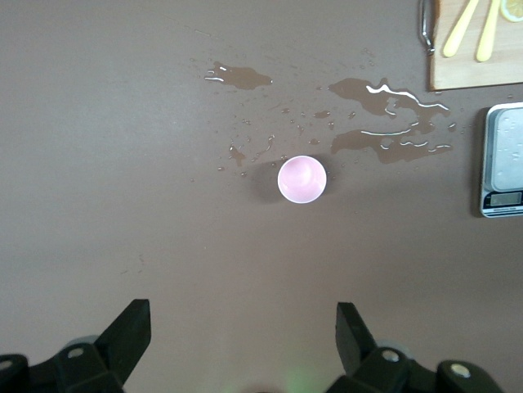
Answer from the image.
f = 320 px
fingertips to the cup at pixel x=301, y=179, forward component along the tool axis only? 42.3 centimetres
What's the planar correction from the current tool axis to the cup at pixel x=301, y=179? 7.7 centimetres right, 6.2 centimetres up
